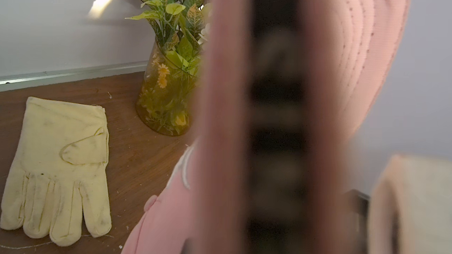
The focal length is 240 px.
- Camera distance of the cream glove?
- Roughly 34.3 cm
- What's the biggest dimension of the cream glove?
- Roughly 22.6 cm
